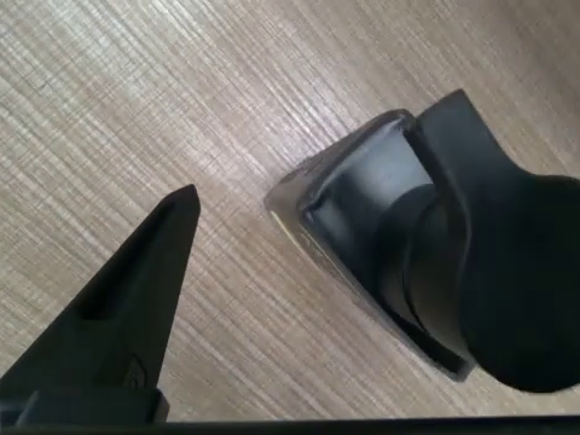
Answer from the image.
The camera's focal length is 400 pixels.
Input: The spot at pixel [511, 87] is how far from the camera?
Output: Roughly 18.2 cm from the viewpoint.
Input: distance the spot at pixel [511, 87] and the spot at pixel [520, 125]
Output: Approximately 1.9 cm.
Input: How far away does the spot at pixel [569, 46] sit from the point where this was shot?
Output: Approximately 18.9 cm.
Input: What's the camera's distance to the spot at pixel [473, 33]?
Output: The camera is 18.0 cm from the spot at pixel [473, 33].
Input: At what distance from the camera does the spot at pixel [566, 104] appear?
Output: Maybe 18.8 cm.
Input: Is the gap between the camera and the spot at pixel [342, 42] smaller than 13 cm?
Output: No.
Input: How far is the spot at pixel [128, 121] from me, looking through this camera?
Output: The depth is 16.8 cm.
